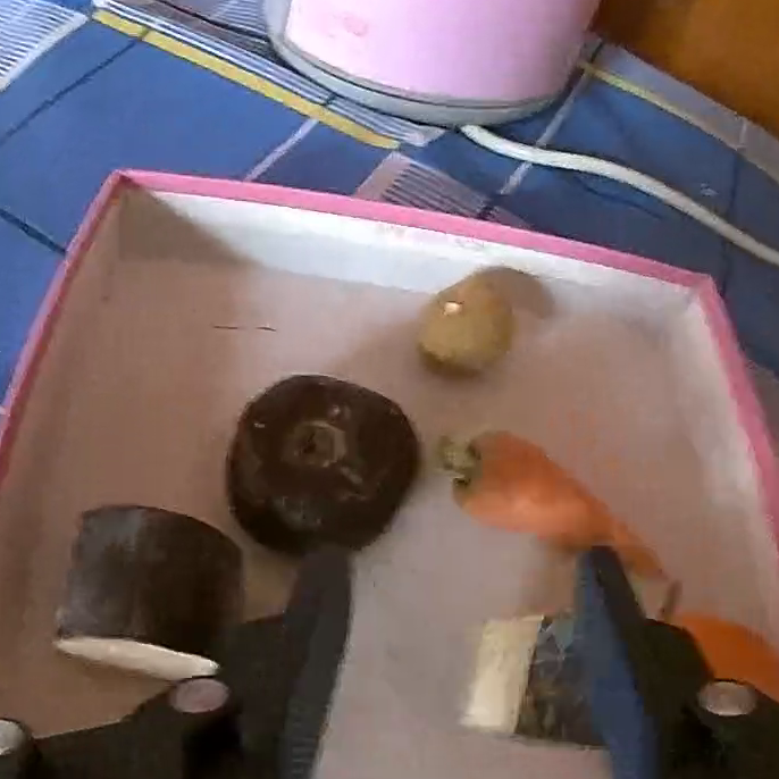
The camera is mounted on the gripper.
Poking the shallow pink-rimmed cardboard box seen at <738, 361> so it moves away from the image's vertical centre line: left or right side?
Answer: left
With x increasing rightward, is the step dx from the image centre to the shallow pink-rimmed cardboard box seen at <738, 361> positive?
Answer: yes
